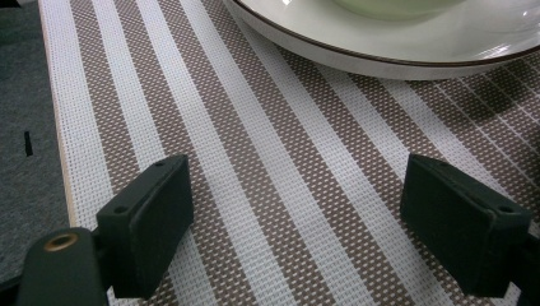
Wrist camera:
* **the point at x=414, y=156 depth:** 3.3 inches
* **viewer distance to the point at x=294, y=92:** 5.1 inches
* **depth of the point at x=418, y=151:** 4.5 inches
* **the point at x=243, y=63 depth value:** 5.4 inches
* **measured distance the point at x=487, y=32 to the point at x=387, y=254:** 5.2 inches
